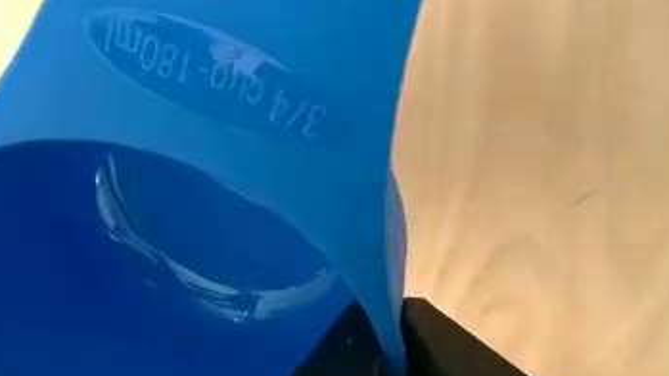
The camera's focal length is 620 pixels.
Checking: how far is pixel [98, 171] from my camera right now?
A) 3 inches
B) 5 inches
B
Camera distance of pixel [234, 158]?
A) 5 inches
B) 3 inches
B
Not the pixel distance, the real one: how far is pixel [98, 171] from pixel [110, 127]?
A) 1 inch
B) 2 inches
B
How far does pixel [66, 269] lie from the point of view of this shot?
A) 9 inches
B) 2 inches
C) 17 inches
D) 5 inches
D
Depth to pixel [33, 211], please.
A) 8 inches
B) 4 inches
C) 3 inches
B
Work out how far pixel [110, 127] is from the camera's viewpoint.
A) 1 inch
B) 2 inches
C) 5 inches
D) 3 inches
D
From where this photo was taken, how far away is pixel [248, 290]?
A) 8 inches
B) 5 inches
B
